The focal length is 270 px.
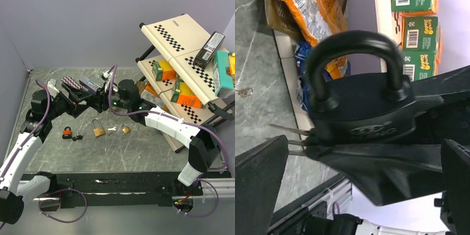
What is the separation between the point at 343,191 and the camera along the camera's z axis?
34.36 inches

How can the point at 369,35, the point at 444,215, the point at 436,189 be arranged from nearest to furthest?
the point at 369,35, the point at 436,189, the point at 444,215

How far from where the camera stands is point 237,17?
44.5 cm

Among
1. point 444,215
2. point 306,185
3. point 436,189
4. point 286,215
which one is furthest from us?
point 306,185

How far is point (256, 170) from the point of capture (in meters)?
0.112

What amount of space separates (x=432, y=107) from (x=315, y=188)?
1.898 feet

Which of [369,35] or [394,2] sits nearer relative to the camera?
[369,35]

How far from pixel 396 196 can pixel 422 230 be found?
29.83 inches

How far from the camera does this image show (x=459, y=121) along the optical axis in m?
0.190

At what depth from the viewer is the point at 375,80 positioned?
0.131 meters

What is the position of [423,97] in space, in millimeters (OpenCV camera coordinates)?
(48, -13, 178)

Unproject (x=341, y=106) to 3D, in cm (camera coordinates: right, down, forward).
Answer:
(-0.5, -0.5, 12.8)

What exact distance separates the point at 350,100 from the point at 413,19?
445 millimetres

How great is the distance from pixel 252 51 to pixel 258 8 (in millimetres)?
79

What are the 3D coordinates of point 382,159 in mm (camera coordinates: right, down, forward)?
(17, 23, 151)

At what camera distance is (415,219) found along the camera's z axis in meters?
0.861

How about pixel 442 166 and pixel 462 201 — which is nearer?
pixel 462 201

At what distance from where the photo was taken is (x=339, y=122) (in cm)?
12.7

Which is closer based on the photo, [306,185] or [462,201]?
[462,201]

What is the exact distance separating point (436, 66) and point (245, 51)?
1.142ft

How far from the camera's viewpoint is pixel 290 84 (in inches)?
22.25

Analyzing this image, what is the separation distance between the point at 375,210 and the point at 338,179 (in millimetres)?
183

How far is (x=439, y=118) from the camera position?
0.197 metres
